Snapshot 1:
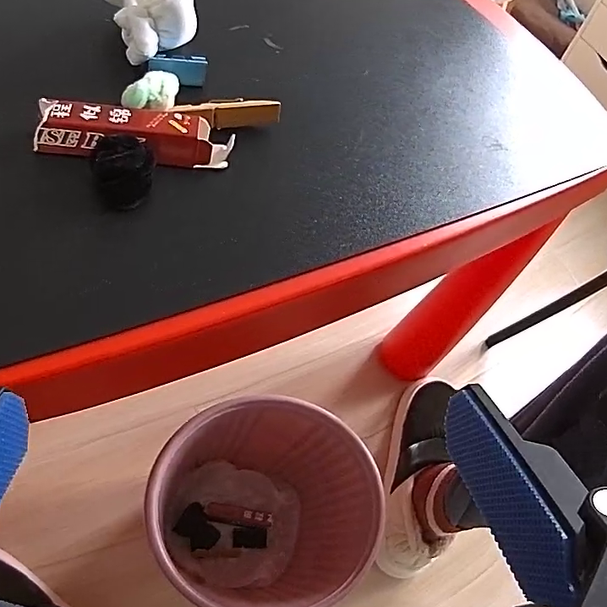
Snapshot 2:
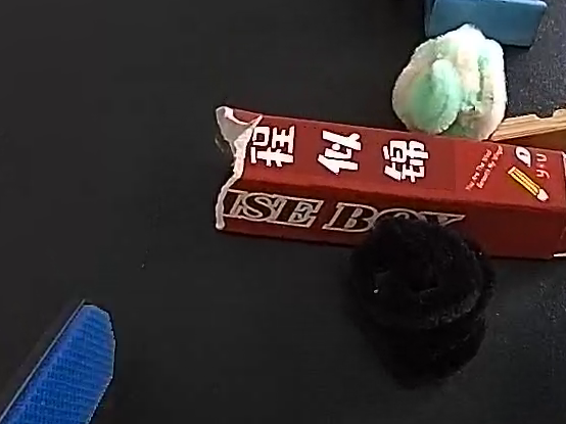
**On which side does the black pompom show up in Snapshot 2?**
right

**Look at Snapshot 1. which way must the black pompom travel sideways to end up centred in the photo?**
right

